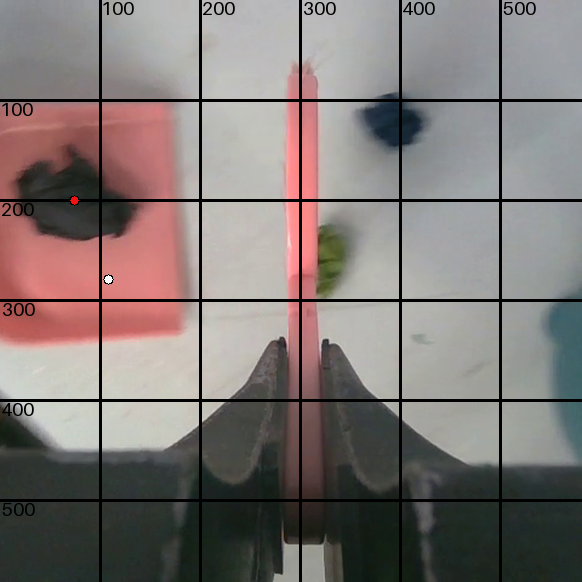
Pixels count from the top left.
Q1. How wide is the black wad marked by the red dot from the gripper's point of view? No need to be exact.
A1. 2 inches

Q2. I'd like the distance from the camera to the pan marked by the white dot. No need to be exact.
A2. 14 inches

